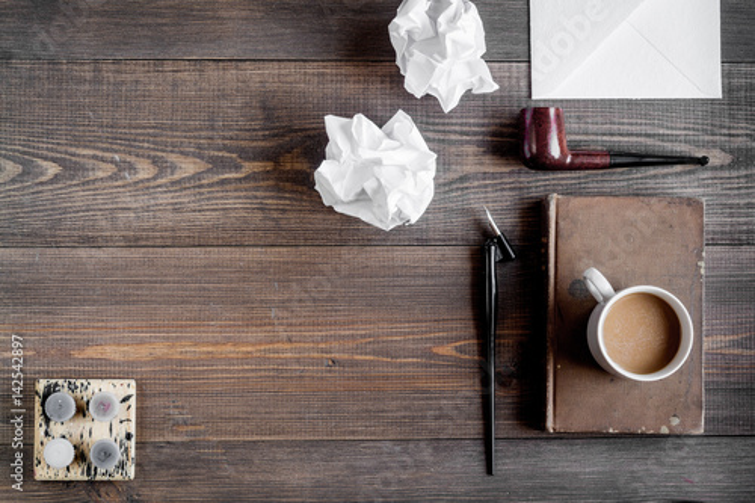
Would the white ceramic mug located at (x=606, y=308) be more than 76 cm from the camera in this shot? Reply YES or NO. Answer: NO.
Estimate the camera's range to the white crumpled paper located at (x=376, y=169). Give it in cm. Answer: 60.3 cm.
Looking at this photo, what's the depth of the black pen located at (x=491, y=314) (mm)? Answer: 631 mm.
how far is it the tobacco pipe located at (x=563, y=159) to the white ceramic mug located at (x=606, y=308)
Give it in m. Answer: 0.125 m.
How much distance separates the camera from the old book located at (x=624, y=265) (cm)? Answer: 62.7 cm.
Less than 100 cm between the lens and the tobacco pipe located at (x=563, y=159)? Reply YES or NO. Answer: YES.
